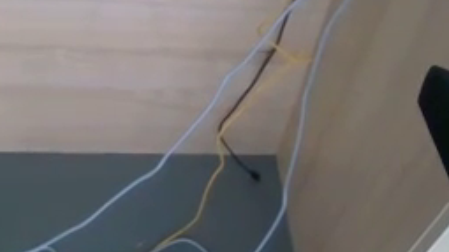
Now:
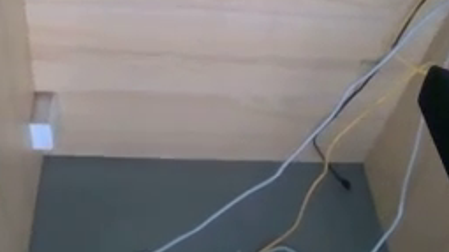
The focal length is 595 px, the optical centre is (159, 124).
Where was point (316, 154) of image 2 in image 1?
[222, 146]
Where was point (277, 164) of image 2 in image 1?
[188, 158]
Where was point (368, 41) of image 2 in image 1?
[255, 31]
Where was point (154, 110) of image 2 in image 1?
[54, 104]
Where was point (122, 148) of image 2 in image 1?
[30, 143]
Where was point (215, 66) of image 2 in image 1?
[106, 58]
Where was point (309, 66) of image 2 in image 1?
[200, 57]
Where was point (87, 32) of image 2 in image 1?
out of view
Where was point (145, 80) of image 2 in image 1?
[39, 73]
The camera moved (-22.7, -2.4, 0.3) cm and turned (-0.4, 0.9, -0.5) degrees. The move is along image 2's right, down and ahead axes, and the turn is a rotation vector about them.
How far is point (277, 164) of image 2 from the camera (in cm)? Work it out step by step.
Match in image 1: (188, 158)
Lens distortion: small
With the camera's turn undone = (188, 158) rotated by (0.4, -0.9, 0.5) degrees = (178, 154)
Parallax in x = 178 - 277 = -99 px
Pixels from centre = 178 - 159 = 19 px
Depth = (focal length × move right - pixels from centre × move ahead) / parallax = (595 × (-22.7) - 19 × 0.3) / (-99) = (-13506.5 - 5.7) / (-99) = -13512.2 / (-99) = 136.5 cm
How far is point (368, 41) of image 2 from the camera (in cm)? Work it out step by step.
Match in image 1: (255, 31)
Lens distortion: small
With the camera's turn undone = (255, 31) rotated by (0.4, -0.9, 0.5) degrees = (246, 28)
Parallax in x = 246 - 368 = -122 px
Pixels from centre = 246 - 159 = 87 px
Depth = (focal length × move right - pixels from centre × move ahead) / parallax = (595 × (-22.7) - 87 × 0.3) / (-122) = (-13506.5 - 26.1) / (-122) = -13532.6 / (-122) = 110.9 cm
